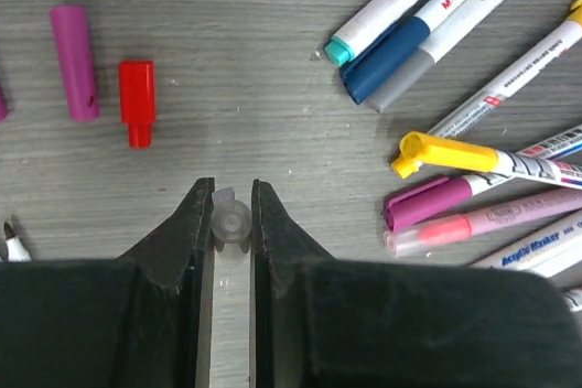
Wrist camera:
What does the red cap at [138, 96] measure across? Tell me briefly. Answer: About 1.3 centimetres, judging by the image.
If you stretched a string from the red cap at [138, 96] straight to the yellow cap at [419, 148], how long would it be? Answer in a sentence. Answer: It comes to 11.5 centimetres.
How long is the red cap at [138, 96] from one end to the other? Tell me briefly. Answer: Roughly 3.4 centimetres at its longest.
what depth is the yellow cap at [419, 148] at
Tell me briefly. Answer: Looks like 17.7 centimetres.
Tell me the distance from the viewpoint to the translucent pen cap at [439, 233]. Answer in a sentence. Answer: The depth is 20.5 centimetres.
